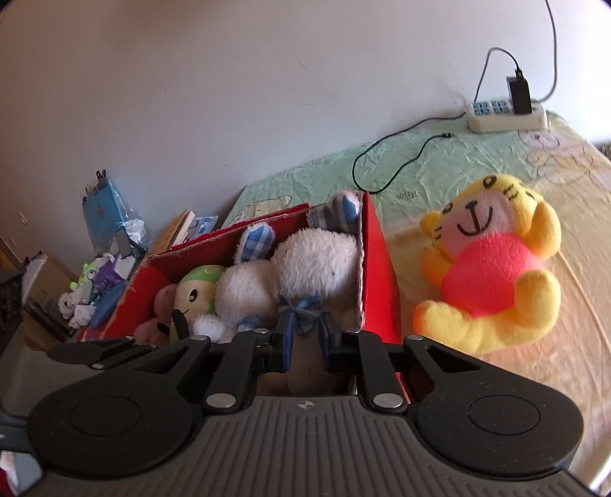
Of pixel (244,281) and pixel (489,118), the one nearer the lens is pixel (244,281).
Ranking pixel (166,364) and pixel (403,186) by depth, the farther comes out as pixel (403,186).
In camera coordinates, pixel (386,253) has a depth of 24.6 cm.
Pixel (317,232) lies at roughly 18.9 cm from the camera.
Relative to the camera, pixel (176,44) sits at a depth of 47.6 cm.
